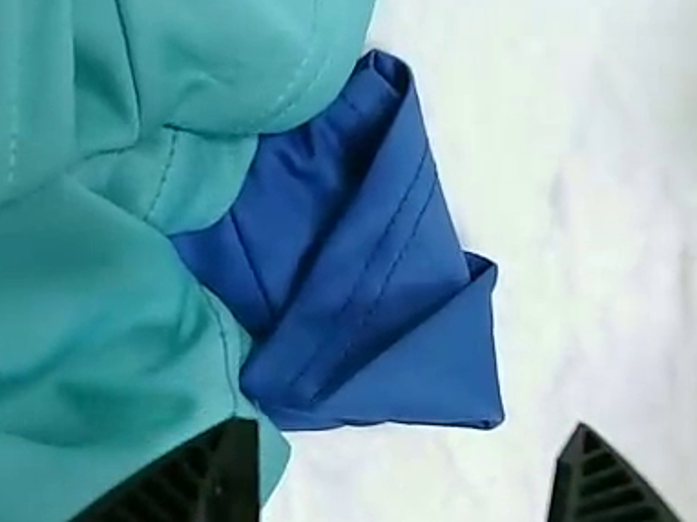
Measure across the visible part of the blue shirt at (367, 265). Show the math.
Physical size ~ 5.5 cm
Endpoints: (239, 321), (453, 229)
Size in pixels = sqrt((453 - 239)**2 + (321 - 229)**2) = 233 px
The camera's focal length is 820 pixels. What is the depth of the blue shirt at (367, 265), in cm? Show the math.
Depth = focal length * physical size / size in pixels = 820 * 5.5 / 233 = 19.4 cm
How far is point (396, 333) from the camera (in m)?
0.188
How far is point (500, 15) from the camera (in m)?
0.197
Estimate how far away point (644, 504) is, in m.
0.105
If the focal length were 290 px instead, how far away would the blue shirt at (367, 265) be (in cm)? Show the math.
Depth = focal length * physical size / size in pixels = 290 * 5.5 / 233 = 6.8 cm
